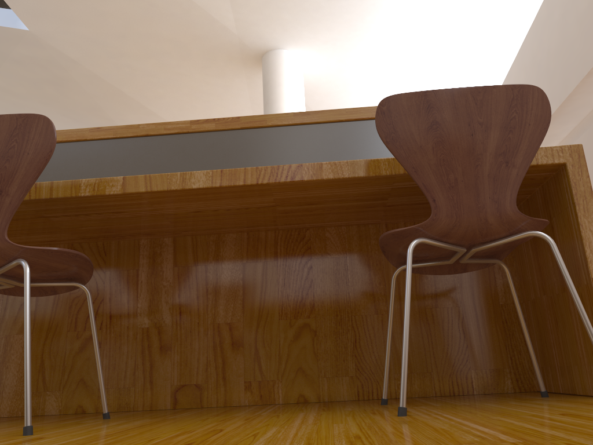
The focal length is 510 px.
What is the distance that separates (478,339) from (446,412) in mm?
655

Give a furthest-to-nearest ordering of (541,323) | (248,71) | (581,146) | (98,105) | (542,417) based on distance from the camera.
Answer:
(98,105) → (248,71) → (541,323) → (581,146) → (542,417)

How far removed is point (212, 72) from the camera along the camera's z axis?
18.9ft

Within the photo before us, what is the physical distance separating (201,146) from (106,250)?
1.64ft

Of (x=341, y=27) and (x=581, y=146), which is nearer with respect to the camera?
(x=581, y=146)

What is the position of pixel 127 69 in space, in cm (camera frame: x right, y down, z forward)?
(-192, -173, 584)

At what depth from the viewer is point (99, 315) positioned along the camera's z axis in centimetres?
171

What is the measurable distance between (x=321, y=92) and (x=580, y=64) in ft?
11.8

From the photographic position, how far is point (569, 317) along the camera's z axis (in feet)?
4.32

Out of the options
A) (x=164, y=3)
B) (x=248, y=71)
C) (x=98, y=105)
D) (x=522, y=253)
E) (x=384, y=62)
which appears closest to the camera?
(x=522, y=253)

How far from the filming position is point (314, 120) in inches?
74.7

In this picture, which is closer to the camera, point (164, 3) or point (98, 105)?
point (164, 3)

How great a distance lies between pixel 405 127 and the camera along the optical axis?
115 cm

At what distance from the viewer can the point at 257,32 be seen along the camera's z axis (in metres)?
4.99

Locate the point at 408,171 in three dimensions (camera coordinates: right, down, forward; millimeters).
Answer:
(248, -112, 1139)

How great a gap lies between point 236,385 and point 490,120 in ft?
3.53

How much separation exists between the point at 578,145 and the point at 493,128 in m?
0.32

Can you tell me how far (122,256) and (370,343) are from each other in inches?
34.7

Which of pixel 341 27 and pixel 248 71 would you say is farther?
pixel 248 71

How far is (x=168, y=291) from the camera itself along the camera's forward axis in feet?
5.62

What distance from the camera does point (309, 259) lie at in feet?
5.62

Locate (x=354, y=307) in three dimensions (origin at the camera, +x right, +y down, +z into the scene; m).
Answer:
(0.19, 0.28, 1.66)

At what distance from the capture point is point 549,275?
4.66ft
